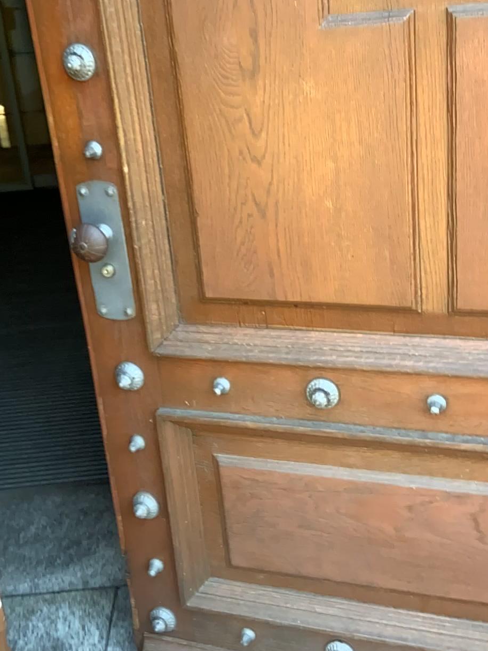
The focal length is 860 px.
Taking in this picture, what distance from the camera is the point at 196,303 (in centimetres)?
159

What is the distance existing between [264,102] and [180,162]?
0.20 m

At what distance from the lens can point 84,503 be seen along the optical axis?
2.69 m

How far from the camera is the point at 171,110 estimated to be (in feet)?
4.79

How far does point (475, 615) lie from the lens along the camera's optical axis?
1.66 m

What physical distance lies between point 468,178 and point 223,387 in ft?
1.99

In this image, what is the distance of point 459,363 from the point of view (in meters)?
1.45

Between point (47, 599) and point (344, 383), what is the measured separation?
46.6 inches

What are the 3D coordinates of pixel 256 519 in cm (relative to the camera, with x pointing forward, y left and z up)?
(175, -2, -39)

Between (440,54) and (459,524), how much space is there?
32.8 inches

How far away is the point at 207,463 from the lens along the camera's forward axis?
5.74 ft

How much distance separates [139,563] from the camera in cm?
191

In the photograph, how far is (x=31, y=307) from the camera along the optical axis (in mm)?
4314

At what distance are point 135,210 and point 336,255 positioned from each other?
373mm

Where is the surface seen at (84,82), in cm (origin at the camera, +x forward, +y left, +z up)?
(147, 28, 42)

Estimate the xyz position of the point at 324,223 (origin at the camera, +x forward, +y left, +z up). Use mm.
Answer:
(1429, -134, 171)

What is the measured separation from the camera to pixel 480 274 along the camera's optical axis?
138 centimetres
